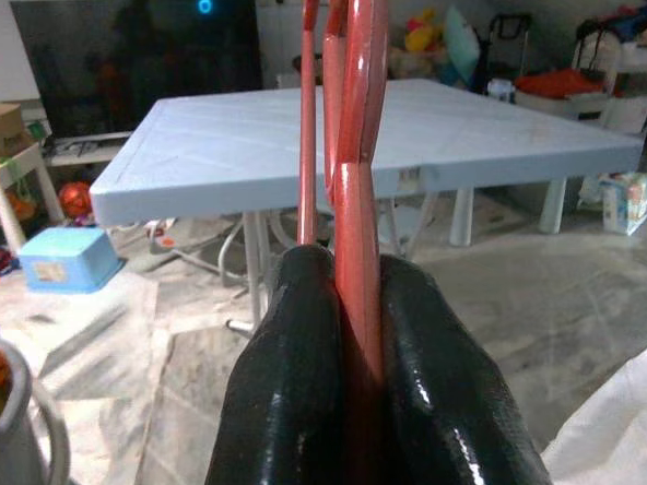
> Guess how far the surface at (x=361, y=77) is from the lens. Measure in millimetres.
87 millimetres
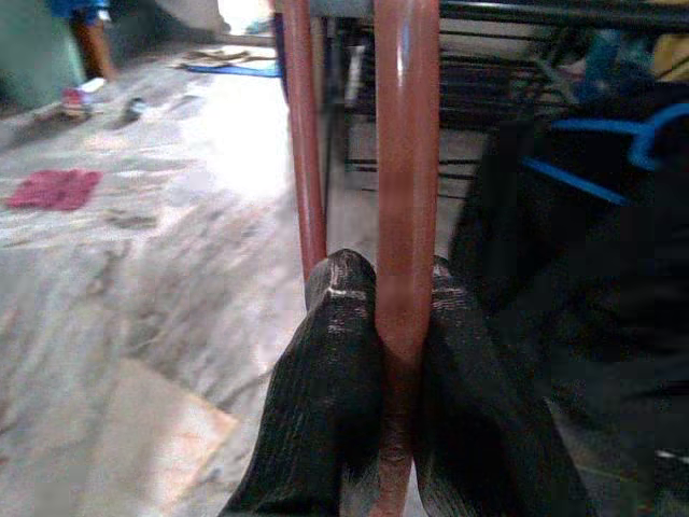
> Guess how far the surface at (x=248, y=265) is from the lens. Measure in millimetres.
1285 millimetres
